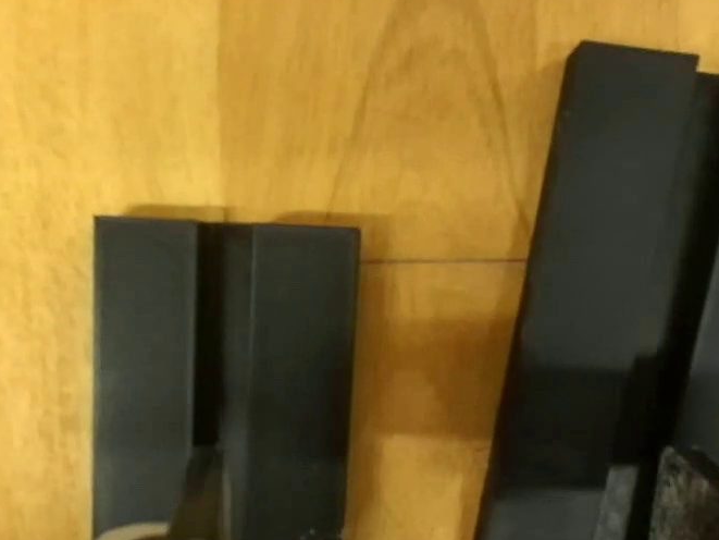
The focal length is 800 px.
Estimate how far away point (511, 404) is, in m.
0.192
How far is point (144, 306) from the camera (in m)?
0.193
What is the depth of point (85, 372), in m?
0.212
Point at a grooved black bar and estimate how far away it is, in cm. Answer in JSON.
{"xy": [574, 421], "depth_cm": 19.1}
